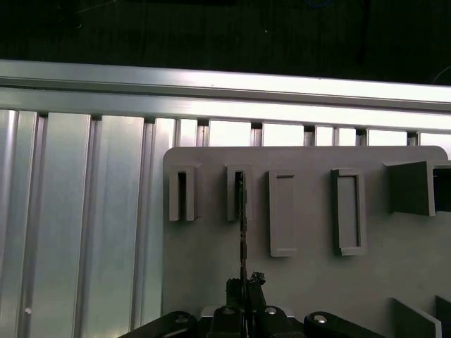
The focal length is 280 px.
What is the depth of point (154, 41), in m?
1.033
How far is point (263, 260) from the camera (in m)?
0.196
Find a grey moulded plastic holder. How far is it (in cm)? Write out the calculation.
Pixel: (420, 184)
Edge pixels: (418, 161), (418, 214)
Size in pixels = 214 - 161 = 53 px
Real size ~ 3.3 cm
Depth = focal length * real size / size in pixels = 280 * 3.3 / 53 = 17.4 cm
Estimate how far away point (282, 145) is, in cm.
20.6
